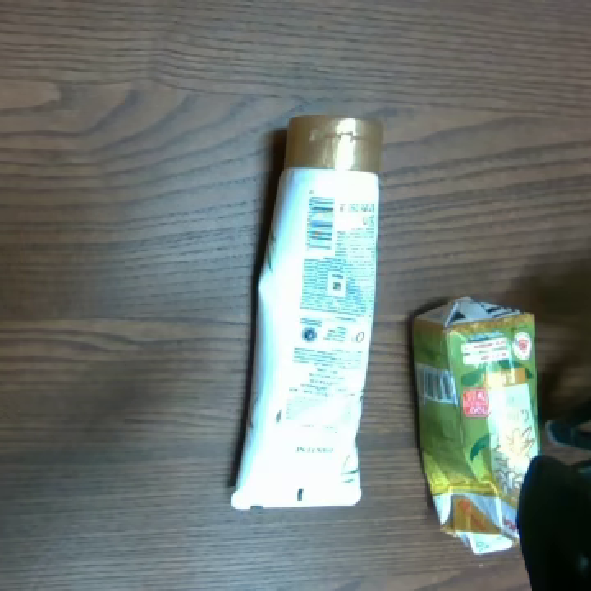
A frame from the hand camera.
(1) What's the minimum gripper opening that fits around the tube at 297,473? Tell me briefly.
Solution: Something like 2.3 inches.
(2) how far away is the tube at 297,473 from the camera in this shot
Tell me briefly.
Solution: Somewhere near 11.3 inches.
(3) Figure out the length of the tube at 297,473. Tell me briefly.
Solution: Probably 8.0 inches.
